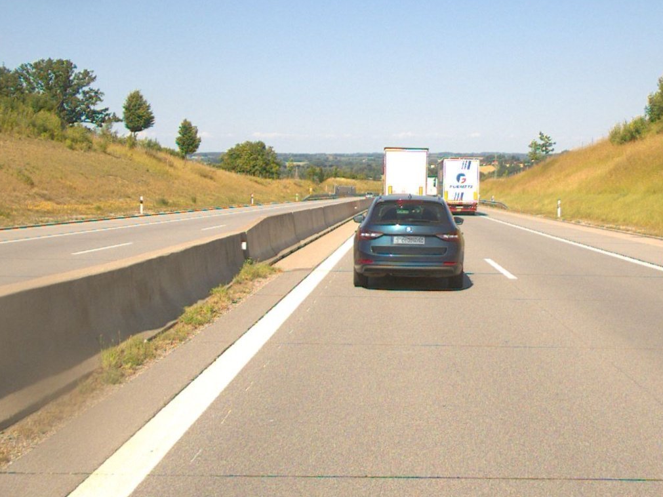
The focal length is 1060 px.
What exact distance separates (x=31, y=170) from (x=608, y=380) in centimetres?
6278

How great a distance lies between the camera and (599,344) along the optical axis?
1080cm

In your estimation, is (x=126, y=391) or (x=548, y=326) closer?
(x=126, y=391)

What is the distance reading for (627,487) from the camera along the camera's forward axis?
18.0 feet

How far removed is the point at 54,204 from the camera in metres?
59.9

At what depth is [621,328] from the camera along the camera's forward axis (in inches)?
478

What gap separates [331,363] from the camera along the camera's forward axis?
9657 mm

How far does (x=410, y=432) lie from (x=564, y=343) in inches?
176

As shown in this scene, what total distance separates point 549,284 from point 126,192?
215ft

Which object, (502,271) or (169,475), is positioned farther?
(502,271)

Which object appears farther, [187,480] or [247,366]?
[247,366]

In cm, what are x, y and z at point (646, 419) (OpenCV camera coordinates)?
(215, 112, 715)

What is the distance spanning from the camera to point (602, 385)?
28.2 ft

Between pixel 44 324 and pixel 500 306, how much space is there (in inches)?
299

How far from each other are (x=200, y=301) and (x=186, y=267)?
1.55ft

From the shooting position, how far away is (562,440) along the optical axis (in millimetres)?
6538

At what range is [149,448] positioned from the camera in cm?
647

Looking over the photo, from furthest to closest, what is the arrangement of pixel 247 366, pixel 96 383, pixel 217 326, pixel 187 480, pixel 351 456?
pixel 217 326 → pixel 247 366 → pixel 96 383 → pixel 351 456 → pixel 187 480

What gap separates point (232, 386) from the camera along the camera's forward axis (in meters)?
8.46

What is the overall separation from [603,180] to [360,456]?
70.0m

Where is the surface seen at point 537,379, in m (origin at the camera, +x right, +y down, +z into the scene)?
(1.72, 1.04, 8.78)

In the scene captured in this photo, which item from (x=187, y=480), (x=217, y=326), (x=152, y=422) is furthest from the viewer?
(x=217, y=326)

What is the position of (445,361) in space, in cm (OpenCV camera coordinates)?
(104, 98, 958)
